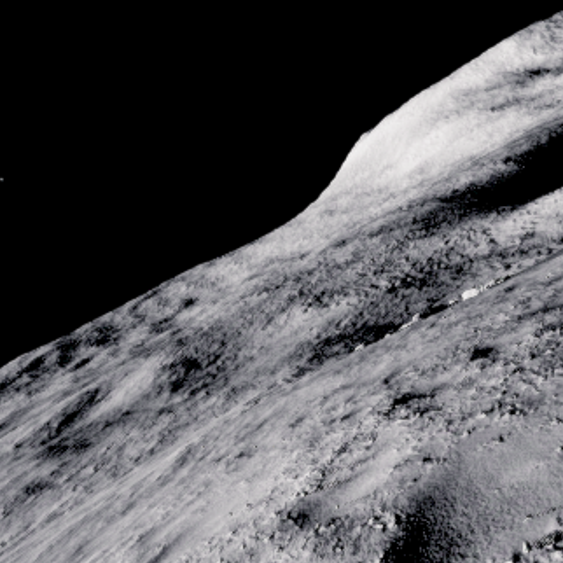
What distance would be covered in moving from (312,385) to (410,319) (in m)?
25.8

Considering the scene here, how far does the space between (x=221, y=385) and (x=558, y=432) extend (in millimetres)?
48922

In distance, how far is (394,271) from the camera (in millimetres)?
64675

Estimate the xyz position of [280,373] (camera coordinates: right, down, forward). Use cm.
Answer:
(10, 697, 4139)

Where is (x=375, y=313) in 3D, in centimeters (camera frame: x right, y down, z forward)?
(833, 301, 4828)

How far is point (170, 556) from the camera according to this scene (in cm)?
551

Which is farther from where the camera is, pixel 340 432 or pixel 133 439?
pixel 133 439

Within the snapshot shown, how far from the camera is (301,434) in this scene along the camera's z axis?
796 cm

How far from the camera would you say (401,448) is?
13.6ft

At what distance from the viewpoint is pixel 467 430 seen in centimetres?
367

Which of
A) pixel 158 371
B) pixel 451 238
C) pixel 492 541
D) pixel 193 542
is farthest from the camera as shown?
pixel 158 371

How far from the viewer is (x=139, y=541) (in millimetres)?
7521

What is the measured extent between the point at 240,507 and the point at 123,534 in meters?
4.25

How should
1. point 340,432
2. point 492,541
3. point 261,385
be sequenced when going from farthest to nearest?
1. point 261,385
2. point 340,432
3. point 492,541

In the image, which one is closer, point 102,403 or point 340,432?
point 340,432

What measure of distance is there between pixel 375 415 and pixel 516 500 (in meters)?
3.73

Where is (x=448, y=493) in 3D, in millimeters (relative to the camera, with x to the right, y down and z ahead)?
(911, 1168, 2852)

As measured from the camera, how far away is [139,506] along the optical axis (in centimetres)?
1126

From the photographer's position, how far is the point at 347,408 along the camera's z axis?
781 centimetres

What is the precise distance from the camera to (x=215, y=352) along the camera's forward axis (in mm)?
73035

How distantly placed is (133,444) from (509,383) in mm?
43087

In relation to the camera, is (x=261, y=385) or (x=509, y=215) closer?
(x=261, y=385)

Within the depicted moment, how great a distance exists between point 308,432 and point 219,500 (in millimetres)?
1579
